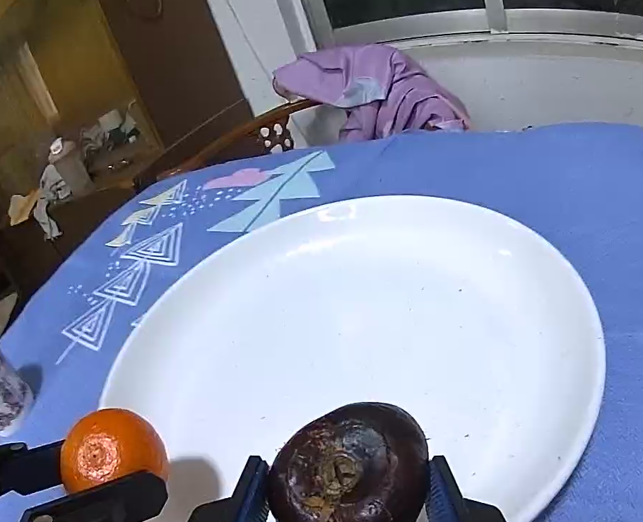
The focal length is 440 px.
Q: I'd like the distance from the camera to point 539,187. Answer in millimetres.
A: 308
Q: What distance separates point 408,503 from the camera (millimetres)?
A: 94
Q: Compare the depth of point 282,419 and point 103,439. Which is farther?
A: point 282,419
Q: Tell me the distance from the viewpoint to point 85,504. Answer in millimetres.
A: 110
Q: At what distance from the camera does point 564,238 appear (millimetres)?
A: 256
